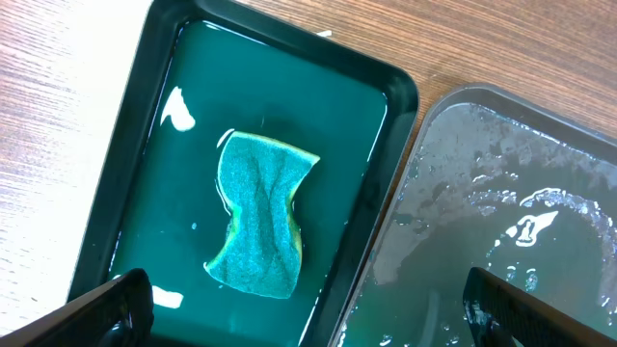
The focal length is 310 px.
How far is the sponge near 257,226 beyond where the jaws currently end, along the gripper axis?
About 11.7 centimeters
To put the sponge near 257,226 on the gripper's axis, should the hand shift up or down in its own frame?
Down
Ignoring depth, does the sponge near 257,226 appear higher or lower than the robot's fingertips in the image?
Higher
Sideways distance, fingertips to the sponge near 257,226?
Left: 3.7 centimeters
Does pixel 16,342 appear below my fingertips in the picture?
Yes
